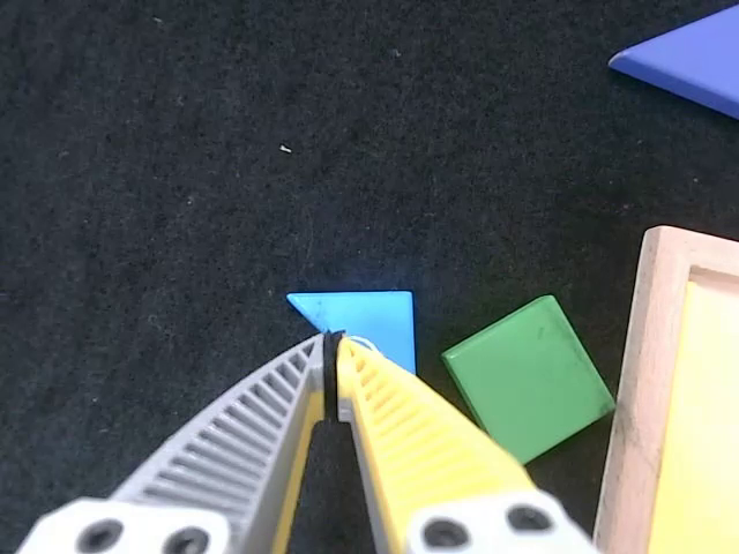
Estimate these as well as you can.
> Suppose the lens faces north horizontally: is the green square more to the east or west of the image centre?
east
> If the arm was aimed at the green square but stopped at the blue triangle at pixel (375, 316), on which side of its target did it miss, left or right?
left
